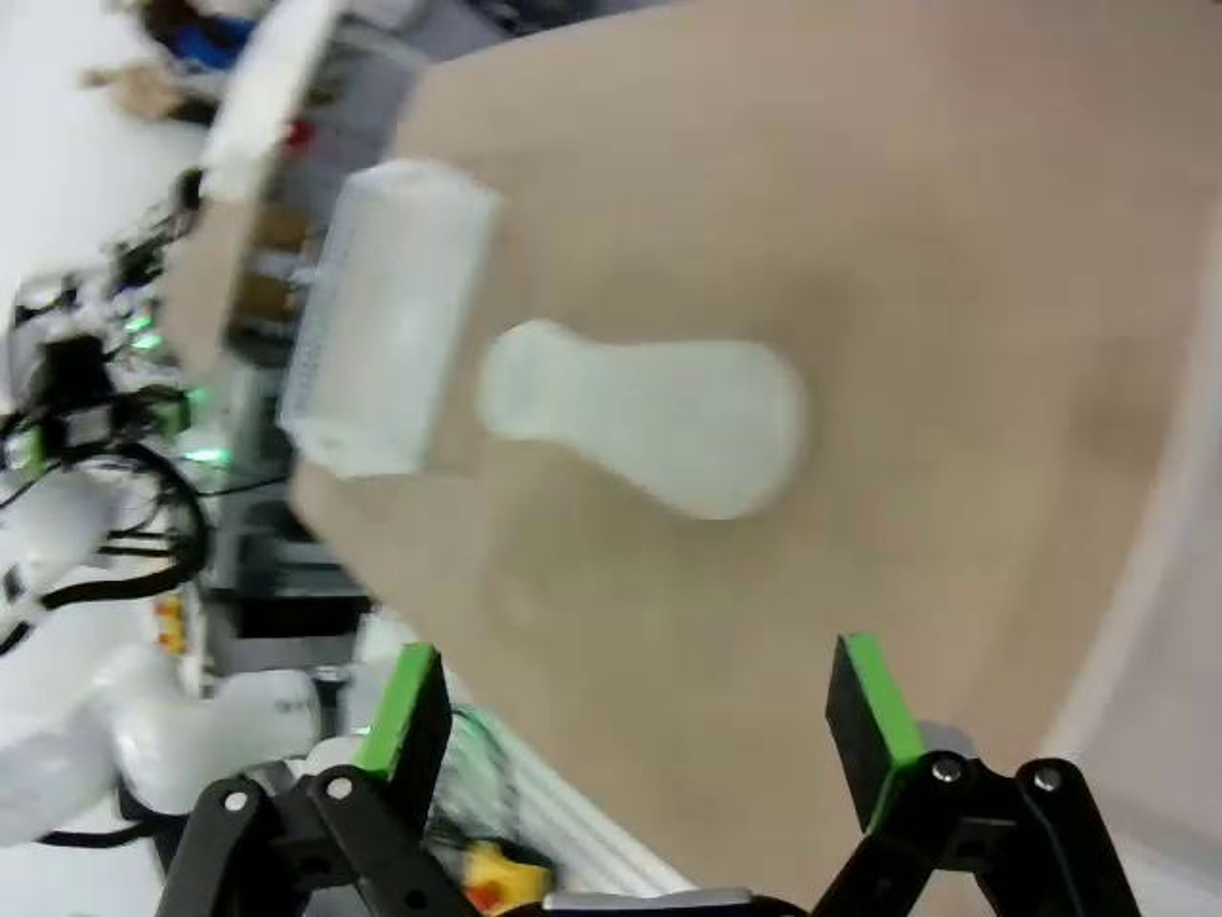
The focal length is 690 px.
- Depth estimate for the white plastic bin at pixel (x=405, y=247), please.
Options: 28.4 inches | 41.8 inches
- 28.4 inches
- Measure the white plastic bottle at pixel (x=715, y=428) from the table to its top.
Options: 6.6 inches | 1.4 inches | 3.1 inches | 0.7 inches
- 6.6 inches
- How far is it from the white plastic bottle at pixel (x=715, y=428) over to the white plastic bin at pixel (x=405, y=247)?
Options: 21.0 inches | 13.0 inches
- 21.0 inches
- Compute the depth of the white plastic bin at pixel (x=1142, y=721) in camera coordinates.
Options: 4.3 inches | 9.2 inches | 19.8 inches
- 9.2 inches
